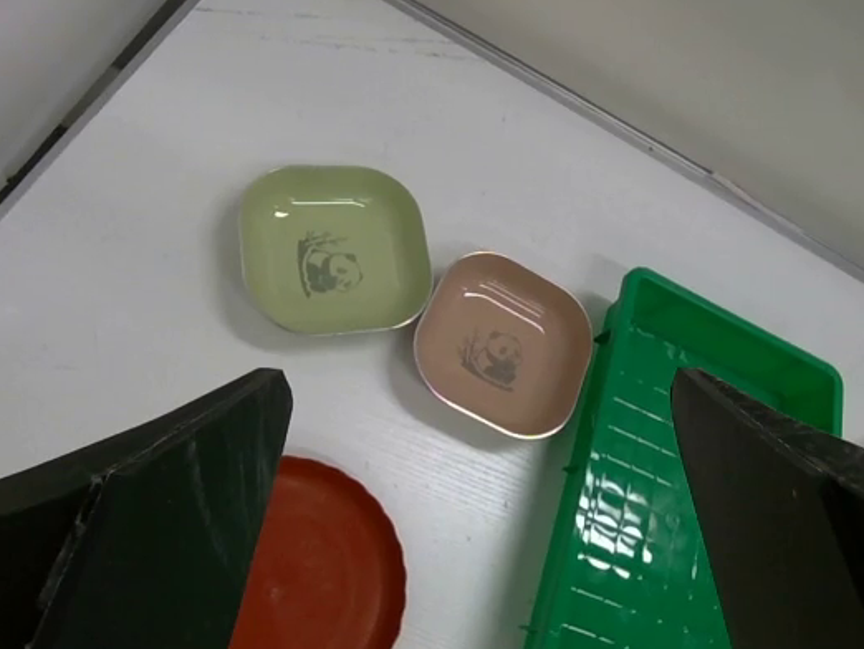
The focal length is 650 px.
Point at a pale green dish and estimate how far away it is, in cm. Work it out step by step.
Pixel: (335, 247)
Edges: (242, 249), (426, 249)
Span in the image = 426 − 242 = 184 px
Actual span ≈ 14.2 cm
Distance = focal length × actual span ÷ span in the image = 650 × 14.2 ÷ 184 = 50.2 cm
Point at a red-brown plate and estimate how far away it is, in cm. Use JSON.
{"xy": [320, 620], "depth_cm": 42.7}
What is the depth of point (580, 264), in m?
0.625
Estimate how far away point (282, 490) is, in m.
0.447
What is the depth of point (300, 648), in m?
0.417
